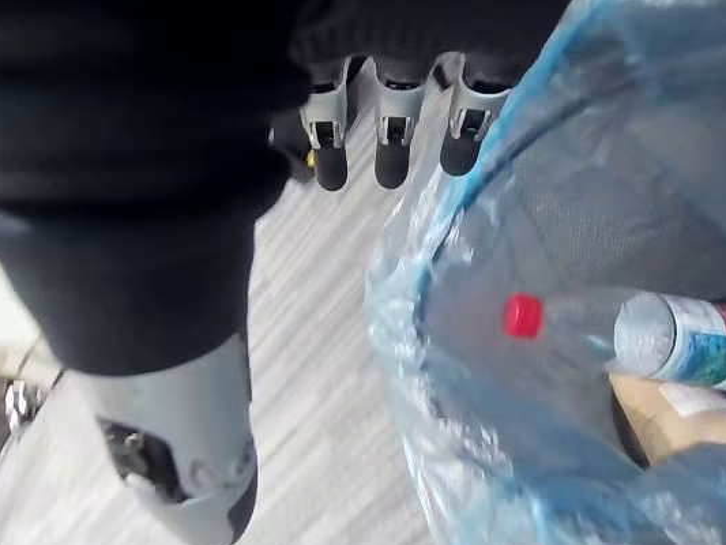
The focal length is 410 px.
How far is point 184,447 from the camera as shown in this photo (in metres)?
0.072

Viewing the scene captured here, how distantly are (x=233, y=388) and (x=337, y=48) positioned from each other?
62 mm

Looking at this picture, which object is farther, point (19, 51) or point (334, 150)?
point (334, 150)

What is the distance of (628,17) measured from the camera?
0.144m

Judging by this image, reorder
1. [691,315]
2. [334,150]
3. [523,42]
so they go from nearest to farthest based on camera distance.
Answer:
[523,42] < [334,150] < [691,315]

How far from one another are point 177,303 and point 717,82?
8.88 inches

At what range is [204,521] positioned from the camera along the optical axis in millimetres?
81

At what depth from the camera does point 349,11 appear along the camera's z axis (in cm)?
6.1

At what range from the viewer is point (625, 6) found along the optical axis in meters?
0.140

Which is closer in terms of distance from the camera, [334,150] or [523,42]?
[523,42]

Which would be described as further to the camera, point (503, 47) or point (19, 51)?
point (503, 47)

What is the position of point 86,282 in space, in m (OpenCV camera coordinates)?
(-0.036, 0.001, 0.052)

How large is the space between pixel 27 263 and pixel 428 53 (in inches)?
2.85

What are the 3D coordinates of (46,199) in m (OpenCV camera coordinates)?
(-0.037, -0.009, 0.047)

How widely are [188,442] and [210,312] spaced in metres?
0.026

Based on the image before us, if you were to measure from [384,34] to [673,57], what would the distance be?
154mm

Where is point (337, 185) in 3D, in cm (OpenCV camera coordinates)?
(-1.0, -3.5, 16.6)

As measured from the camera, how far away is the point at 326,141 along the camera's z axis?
0.498 feet

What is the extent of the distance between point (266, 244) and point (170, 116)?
1082 millimetres

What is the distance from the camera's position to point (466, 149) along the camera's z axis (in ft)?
0.488

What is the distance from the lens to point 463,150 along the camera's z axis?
0.149 meters

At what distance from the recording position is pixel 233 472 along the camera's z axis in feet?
0.266

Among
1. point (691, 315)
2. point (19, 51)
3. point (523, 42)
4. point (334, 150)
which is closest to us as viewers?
point (19, 51)
